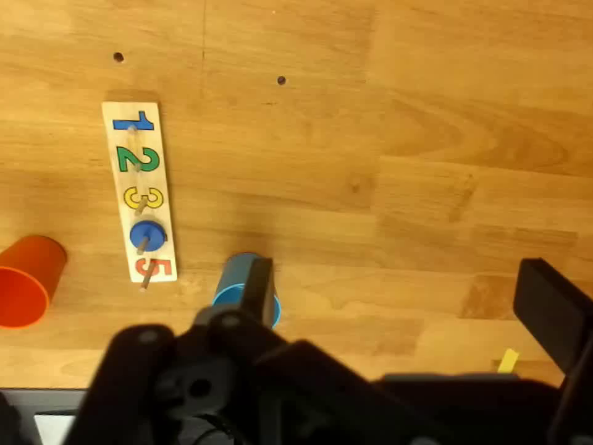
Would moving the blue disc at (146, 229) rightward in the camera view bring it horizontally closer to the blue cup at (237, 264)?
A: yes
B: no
A: yes
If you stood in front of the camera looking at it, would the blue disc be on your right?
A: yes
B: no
A: yes
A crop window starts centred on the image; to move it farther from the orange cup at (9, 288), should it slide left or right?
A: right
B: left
A: right
